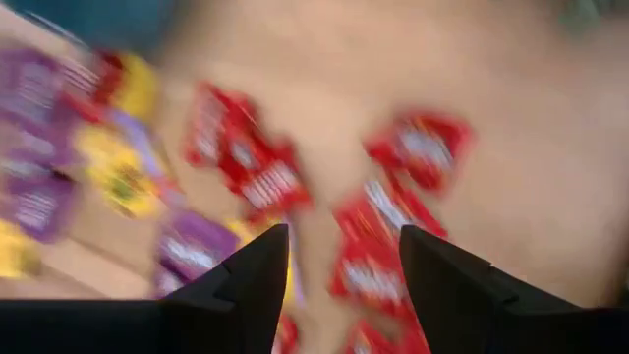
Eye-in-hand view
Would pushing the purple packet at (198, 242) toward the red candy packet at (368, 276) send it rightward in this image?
yes

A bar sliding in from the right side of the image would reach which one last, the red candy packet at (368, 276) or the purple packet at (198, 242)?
the purple packet

